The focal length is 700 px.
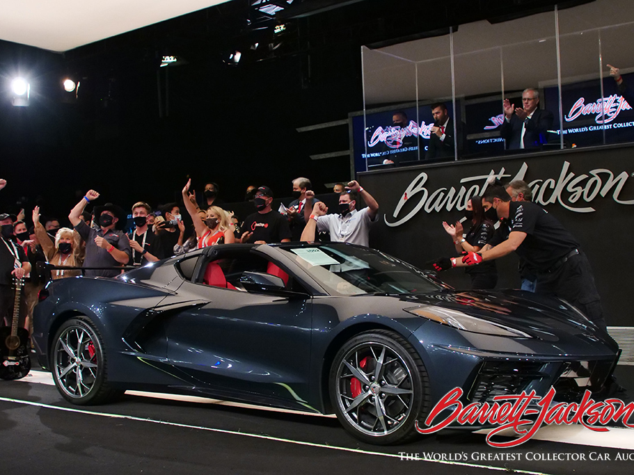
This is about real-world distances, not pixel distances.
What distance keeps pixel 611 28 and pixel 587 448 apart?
19.7 ft

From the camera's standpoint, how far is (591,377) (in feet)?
12.5

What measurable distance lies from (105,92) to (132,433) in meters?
10.0

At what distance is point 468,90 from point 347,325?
18.8 feet

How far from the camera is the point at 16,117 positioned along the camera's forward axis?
14.7m

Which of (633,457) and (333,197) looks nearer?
(633,457)

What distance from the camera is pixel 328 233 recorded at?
913 centimetres

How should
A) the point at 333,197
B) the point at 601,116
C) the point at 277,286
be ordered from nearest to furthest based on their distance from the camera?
the point at 277,286 < the point at 601,116 < the point at 333,197

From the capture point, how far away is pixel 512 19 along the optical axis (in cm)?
894

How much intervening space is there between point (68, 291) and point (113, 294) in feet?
1.69

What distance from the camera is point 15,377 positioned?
700cm

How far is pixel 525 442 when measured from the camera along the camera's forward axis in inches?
153

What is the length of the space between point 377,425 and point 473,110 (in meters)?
5.79

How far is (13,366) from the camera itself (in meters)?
7.01

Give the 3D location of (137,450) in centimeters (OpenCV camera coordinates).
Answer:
(-103, 122, 402)

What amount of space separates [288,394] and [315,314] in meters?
0.53

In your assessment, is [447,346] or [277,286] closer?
[447,346]

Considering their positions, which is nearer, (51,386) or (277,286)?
(277,286)

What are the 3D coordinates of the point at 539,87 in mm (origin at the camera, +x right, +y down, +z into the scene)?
(2683, -1803, 8368)

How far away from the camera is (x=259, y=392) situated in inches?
174

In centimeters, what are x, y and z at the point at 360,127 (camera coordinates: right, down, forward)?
(61, -155, 986)

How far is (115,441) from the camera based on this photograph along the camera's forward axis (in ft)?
13.9

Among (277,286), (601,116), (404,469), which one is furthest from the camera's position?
(601,116)
